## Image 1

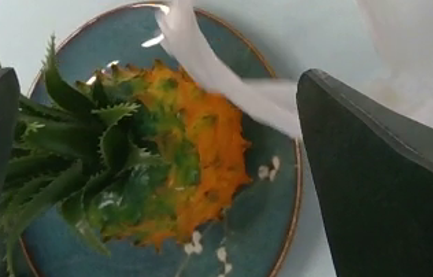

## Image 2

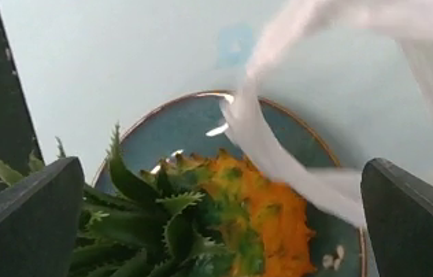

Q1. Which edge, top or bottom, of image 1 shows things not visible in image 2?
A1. bottom

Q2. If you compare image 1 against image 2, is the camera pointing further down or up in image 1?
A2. down

